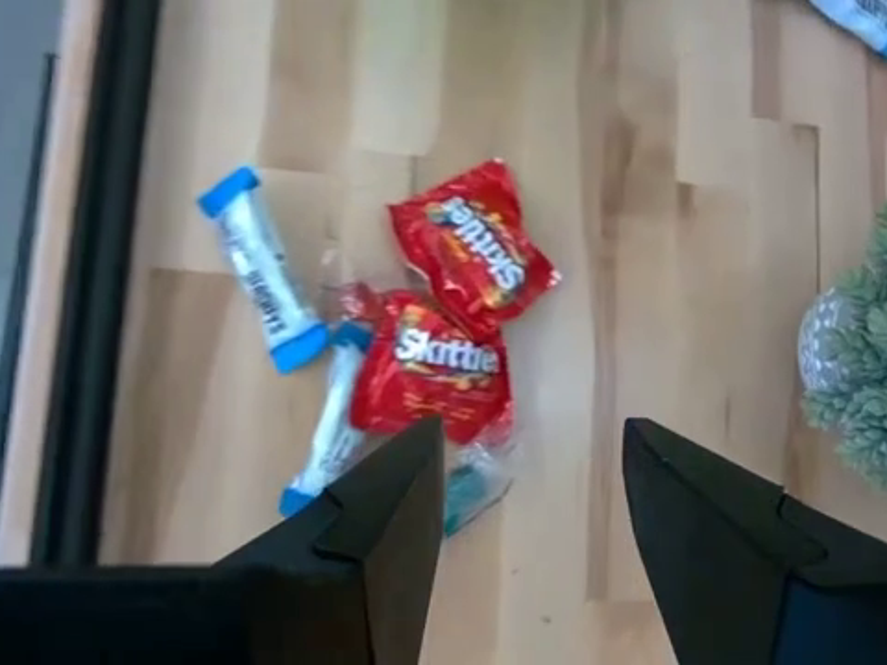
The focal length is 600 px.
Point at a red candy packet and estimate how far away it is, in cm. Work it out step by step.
Pixel: (466, 246)
Edges: (444, 186), (509, 321)
Size in the image = sqrt((509 - 444)**2 + (321 - 186)**2) = 150 px
Real size ~ 7.6 cm
Distance from the camera = focal length * real size / size in the image = 600 * 7.6 / 150 = 30.4 cm
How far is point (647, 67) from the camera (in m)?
0.331
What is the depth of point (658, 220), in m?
0.324
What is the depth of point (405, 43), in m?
0.311
